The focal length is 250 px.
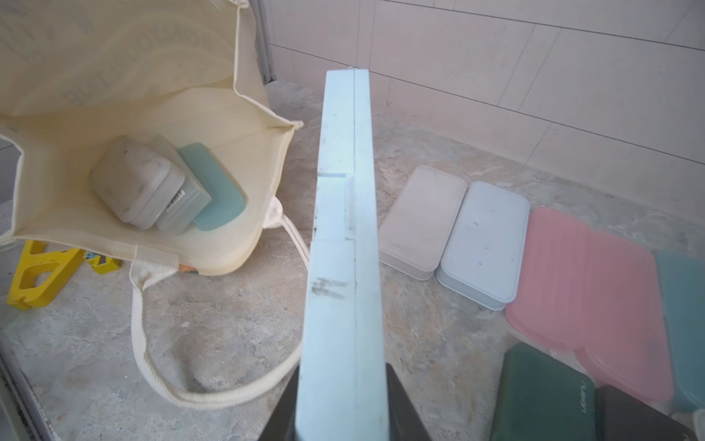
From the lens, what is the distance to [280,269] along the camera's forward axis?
336mm

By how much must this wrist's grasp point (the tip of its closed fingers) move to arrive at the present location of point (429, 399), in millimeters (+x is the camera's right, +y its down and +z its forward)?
(85, 105, 150)

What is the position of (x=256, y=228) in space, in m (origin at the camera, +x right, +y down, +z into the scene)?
(-0.099, -0.003, 0.284)

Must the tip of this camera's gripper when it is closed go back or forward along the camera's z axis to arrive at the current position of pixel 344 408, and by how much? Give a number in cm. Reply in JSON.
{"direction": "back", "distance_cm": 3.3}

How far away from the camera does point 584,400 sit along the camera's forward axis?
0.23 metres

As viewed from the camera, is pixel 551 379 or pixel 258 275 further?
pixel 258 275

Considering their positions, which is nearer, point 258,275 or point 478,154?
point 258,275

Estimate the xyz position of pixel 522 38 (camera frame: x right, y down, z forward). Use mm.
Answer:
(298, -298, 409)

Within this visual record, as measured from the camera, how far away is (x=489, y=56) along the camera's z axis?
44.4cm

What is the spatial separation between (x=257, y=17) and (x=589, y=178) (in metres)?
0.81

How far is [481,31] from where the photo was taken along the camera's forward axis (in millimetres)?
429

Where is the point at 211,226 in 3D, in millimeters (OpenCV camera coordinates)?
(-162, -6, 305)

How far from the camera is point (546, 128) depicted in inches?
18.16

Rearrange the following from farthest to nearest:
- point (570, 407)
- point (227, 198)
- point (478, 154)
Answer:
point (478, 154) > point (227, 198) > point (570, 407)

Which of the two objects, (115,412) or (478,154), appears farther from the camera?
(478,154)

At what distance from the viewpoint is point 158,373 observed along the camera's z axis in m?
0.24

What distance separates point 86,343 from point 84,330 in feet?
0.06

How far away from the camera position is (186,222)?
11.32 inches

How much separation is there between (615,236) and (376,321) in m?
0.49

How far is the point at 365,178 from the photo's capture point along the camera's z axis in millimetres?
98

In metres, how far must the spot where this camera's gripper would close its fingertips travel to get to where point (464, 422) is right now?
0.22

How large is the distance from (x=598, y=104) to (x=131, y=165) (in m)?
0.67

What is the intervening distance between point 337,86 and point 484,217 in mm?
320

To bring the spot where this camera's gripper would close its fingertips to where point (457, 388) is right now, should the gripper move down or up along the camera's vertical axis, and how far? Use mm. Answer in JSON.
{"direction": "down", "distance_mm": 98}

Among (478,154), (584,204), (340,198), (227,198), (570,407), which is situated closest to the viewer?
(340,198)

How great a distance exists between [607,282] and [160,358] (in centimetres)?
54.8

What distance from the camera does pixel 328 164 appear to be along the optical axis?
4.02 inches
